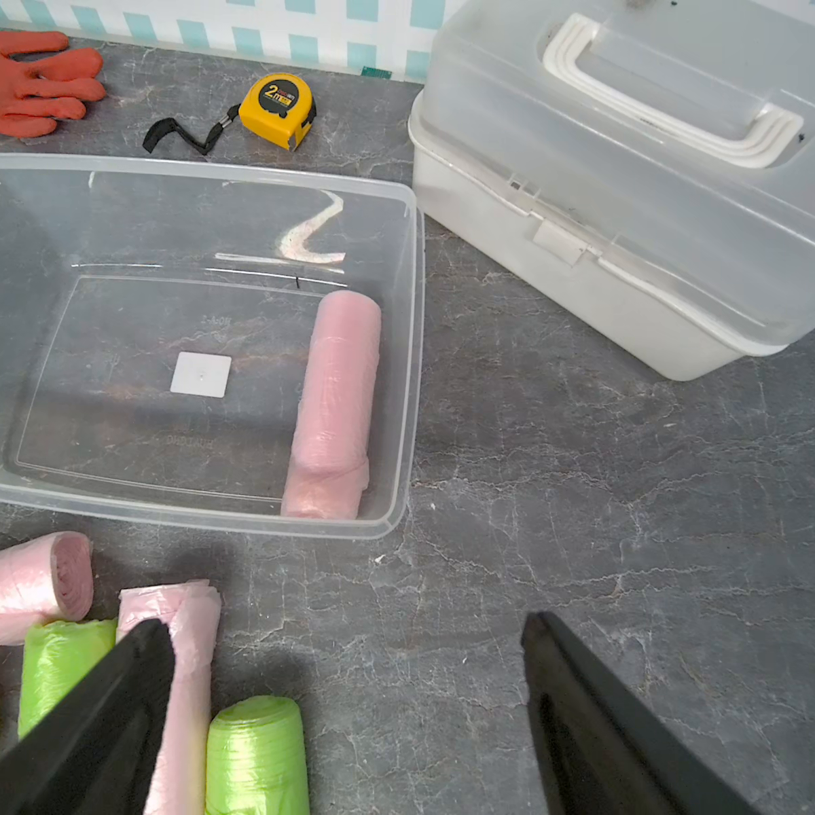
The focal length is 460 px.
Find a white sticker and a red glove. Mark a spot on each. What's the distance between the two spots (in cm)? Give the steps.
White sticker: at (200, 375), depth ≈ 33.9 cm
Red glove: at (6, 94), depth ≈ 42.7 cm
Offset across the image ≈ 32.6 cm
Depth offset = 42.7 − 33.9 = 8.8 cm
Distance = √(offset across the image² + depth offset²) = √(32.6² + 8.8²) = 33.8 cm
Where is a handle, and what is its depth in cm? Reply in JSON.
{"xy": [753, 151], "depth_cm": 23.5}
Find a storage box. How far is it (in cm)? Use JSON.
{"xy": [96, 273], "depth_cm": 37.6}
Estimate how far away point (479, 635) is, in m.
0.28
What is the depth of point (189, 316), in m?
0.36
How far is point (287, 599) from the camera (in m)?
0.29
